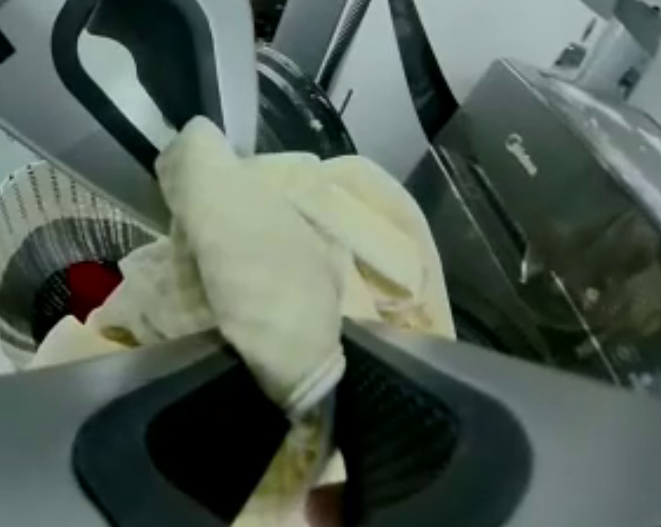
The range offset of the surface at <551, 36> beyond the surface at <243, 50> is 361mm.
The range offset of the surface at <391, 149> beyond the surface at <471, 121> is 314mm.
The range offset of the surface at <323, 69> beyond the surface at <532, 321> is 395mm.
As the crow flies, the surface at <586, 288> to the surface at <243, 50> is 298mm.
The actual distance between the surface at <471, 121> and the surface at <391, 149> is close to 323mm.
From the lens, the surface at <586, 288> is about 259mm away.
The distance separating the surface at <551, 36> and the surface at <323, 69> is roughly 474mm.
